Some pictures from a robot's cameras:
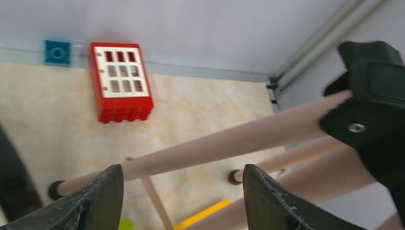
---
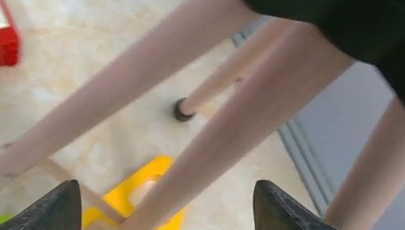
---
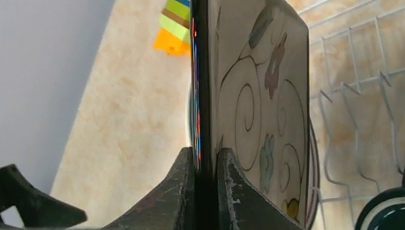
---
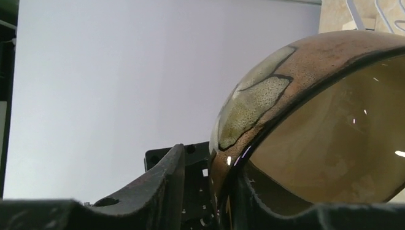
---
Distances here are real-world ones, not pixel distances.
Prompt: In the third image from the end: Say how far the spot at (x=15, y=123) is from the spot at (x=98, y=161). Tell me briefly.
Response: About 2.8 inches apart.

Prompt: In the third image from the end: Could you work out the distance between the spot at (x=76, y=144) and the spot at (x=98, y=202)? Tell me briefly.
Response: About 2.2 inches.

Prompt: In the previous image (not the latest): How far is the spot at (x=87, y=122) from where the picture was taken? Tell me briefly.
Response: 31.4 inches from the camera.

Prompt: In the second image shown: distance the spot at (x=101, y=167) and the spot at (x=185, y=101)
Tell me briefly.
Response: Roughly 3.5 inches.

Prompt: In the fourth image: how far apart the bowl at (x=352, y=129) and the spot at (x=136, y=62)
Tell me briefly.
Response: The distance is about 29.4 inches.

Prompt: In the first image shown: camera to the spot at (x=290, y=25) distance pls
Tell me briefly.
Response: Depth: 18.6 inches.

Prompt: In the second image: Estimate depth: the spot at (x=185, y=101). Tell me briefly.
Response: Maybe 15.3 inches.

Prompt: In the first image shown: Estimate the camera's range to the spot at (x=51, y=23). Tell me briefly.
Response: I'd say 14.6 inches.

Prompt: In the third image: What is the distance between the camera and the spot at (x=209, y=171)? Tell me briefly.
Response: Somewhere near 4.7 inches.

